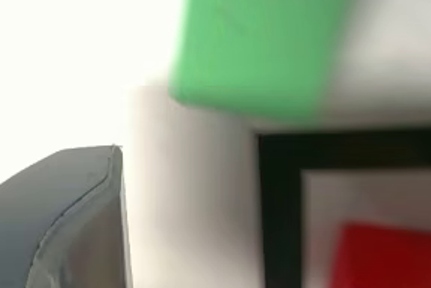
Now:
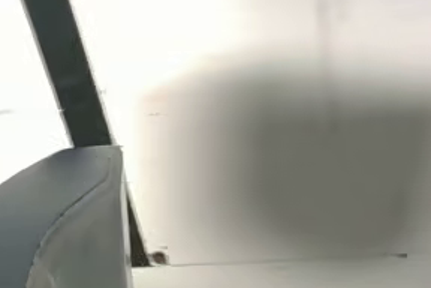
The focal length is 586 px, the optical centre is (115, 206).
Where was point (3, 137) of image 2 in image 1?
out of view
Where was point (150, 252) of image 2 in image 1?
out of view
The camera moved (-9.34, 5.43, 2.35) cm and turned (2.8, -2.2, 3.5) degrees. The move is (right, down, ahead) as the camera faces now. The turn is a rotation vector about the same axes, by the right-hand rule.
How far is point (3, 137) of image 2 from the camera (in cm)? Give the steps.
In image 1: out of view, so can't triangulate
Depth ≈ 27.2 cm
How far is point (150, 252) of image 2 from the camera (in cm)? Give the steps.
In image 1: out of view, so can't triangulate
Depth ≈ 29.0 cm
